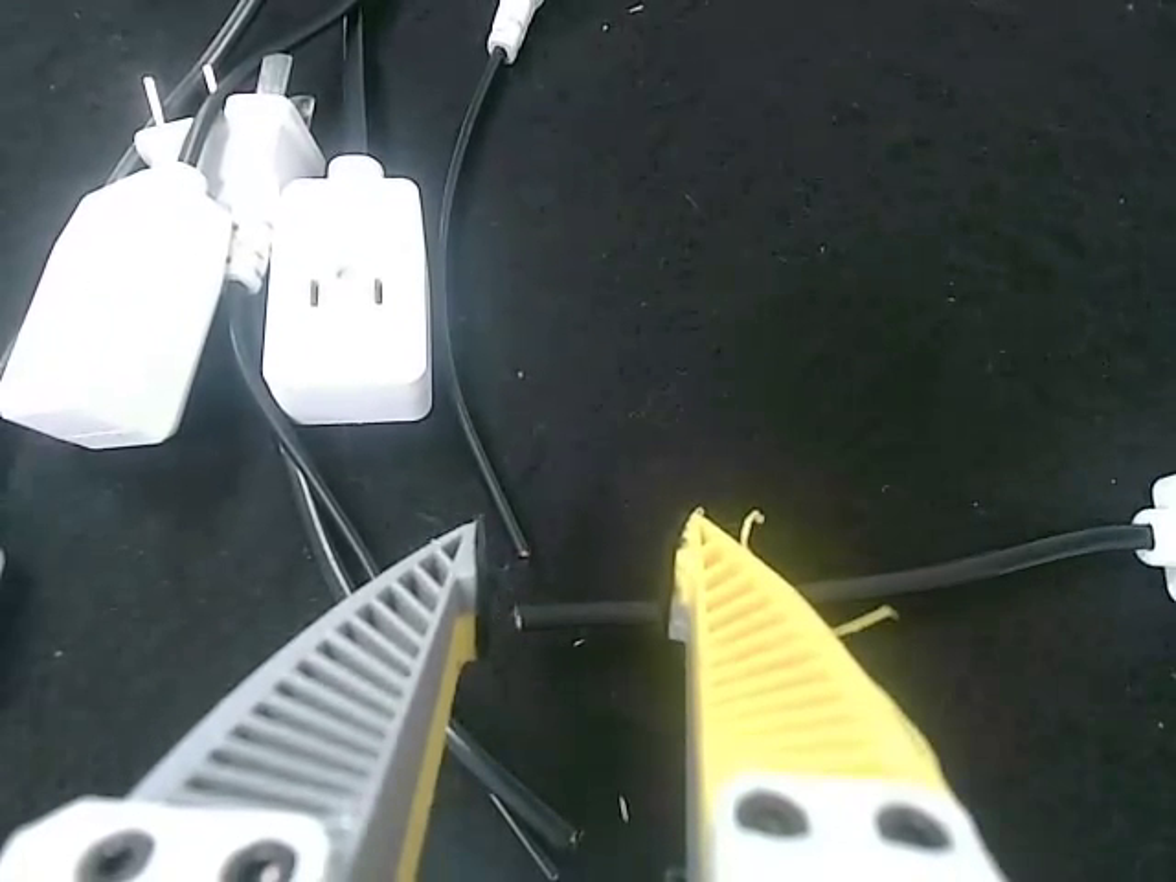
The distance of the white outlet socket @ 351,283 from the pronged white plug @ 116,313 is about 4cm.
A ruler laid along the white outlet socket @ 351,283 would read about 6cm.
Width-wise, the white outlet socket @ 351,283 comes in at 3cm.
